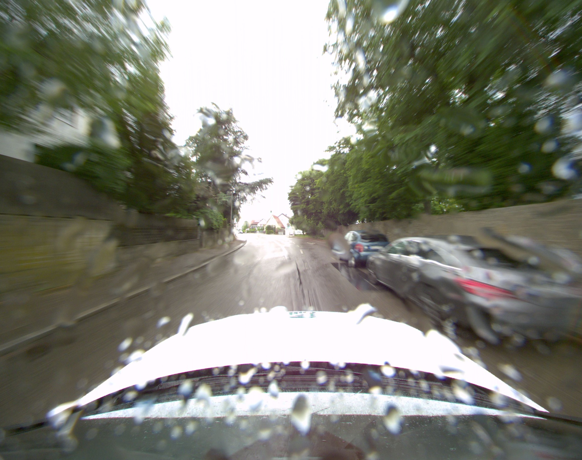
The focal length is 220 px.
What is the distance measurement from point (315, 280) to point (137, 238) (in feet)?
23.6

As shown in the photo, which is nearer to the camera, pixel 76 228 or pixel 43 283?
pixel 43 283

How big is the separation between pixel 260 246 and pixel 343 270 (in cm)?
1279

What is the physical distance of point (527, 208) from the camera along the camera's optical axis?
19.5 feet

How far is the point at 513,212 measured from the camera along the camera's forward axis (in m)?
6.37

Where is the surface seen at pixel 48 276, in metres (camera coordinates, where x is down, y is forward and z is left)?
(1.13, 5.26, 5.94)

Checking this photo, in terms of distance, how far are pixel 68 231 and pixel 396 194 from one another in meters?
13.0

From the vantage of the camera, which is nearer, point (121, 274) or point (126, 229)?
point (121, 274)

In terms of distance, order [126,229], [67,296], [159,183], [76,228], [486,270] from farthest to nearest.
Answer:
[159,183] → [126,229] → [76,228] → [67,296] → [486,270]

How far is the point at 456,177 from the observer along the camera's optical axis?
7999 mm

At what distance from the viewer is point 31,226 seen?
16.2 ft

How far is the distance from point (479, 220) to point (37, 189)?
41.6 ft

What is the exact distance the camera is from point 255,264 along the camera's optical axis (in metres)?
10.00

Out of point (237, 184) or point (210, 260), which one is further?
point (237, 184)

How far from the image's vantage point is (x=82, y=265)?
613 cm

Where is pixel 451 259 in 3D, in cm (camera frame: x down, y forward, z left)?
(45, 324, -233)

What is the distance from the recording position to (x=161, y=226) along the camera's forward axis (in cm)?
1039

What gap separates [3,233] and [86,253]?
6.14 feet

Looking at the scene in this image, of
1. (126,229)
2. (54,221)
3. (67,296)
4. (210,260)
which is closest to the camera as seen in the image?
(67,296)

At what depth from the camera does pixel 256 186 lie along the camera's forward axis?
28070mm

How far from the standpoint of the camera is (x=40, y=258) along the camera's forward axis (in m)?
5.07

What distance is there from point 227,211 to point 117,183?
26032mm

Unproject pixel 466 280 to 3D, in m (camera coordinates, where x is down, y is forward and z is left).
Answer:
(0.68, 2.90, -2.29)
